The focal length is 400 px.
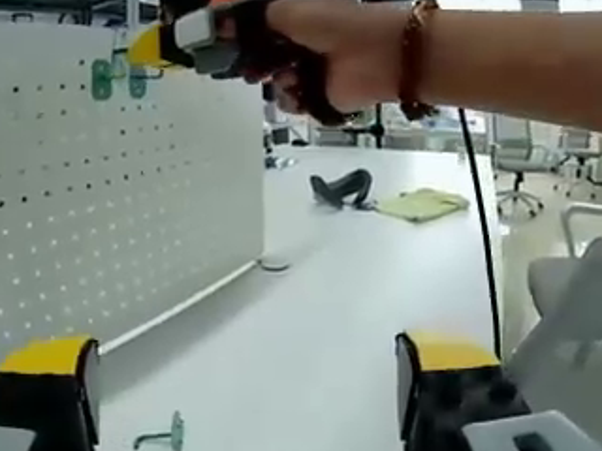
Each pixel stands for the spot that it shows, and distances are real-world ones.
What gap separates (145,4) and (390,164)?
222.4 cm

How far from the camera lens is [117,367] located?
400 millimetres

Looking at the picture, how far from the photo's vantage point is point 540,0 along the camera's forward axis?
4.512 meters

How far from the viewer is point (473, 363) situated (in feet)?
0.311

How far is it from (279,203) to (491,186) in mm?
722

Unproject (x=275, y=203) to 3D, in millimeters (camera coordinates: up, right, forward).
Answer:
(59, -69, 1089)

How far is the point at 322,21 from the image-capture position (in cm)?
20.4

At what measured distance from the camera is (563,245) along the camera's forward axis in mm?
2634

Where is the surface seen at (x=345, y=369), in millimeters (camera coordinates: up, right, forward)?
(-163, 53, 429)

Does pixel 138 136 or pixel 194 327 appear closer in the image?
pixel 138 136

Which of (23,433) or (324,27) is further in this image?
(324,27)

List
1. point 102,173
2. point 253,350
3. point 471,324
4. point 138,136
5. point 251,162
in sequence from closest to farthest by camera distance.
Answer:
point 102,173, point 138,136, point 253,350, point 471,324, point 251,162

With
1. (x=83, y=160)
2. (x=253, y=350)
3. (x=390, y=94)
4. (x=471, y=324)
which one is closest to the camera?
(x=390, y=94)

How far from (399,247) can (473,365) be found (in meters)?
0.705

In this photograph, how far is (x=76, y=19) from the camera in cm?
245.8

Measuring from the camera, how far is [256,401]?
37.7cm

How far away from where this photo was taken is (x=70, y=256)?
1.195 ft

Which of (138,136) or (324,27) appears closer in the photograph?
(324,27)

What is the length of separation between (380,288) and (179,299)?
0.305m

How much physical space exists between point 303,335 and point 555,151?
4612 mm

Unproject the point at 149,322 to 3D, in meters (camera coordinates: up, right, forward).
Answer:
(-0.134, -0.193, 0.488)

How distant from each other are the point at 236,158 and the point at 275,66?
0.362 m

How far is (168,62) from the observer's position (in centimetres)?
25.7
